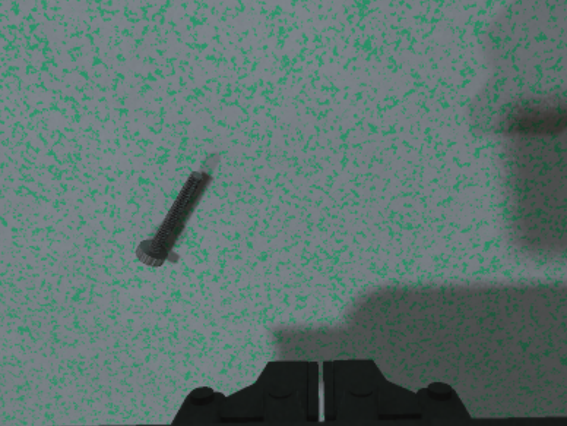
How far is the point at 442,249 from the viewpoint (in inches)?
7.03

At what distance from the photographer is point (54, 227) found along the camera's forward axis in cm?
18.2

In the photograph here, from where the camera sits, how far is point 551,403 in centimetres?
20.4

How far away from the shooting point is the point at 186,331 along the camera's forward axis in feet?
0.645

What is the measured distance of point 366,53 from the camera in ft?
0.503

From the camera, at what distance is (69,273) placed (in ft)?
0.618

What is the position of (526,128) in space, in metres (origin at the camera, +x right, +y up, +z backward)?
(0.073, 0.025, -0.160)

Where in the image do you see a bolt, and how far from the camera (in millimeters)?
(155, 246), 176 millimeters

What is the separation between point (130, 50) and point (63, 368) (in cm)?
11.8

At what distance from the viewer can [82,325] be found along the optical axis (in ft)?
0.647

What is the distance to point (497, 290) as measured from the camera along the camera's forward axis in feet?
0.604

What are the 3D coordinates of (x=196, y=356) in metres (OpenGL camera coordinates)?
(-0.031, -0.051, -0.201)
